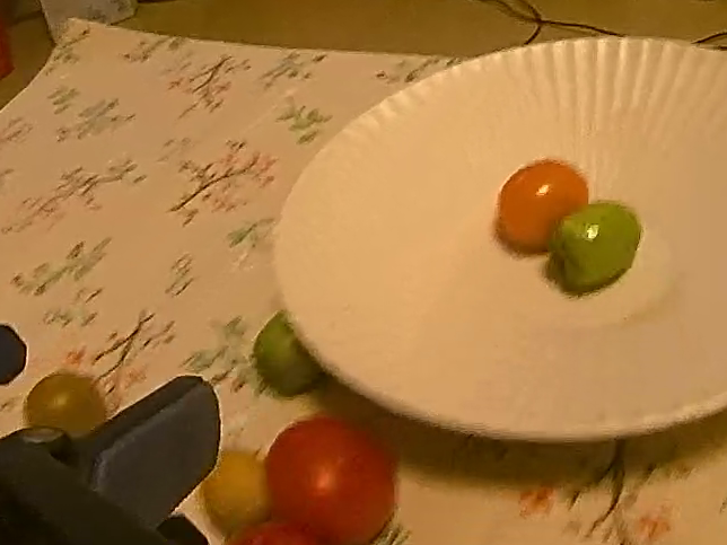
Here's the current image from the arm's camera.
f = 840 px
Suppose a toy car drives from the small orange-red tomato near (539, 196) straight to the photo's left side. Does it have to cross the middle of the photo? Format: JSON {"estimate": "yes"}
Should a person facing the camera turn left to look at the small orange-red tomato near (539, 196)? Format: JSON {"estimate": "yes"}
